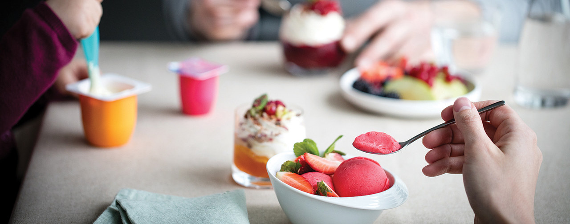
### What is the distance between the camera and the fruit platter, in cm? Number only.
88.5

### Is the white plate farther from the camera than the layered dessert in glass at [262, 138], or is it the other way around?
white plate

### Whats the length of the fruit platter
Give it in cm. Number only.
20.7

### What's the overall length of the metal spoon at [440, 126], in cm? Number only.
13.9

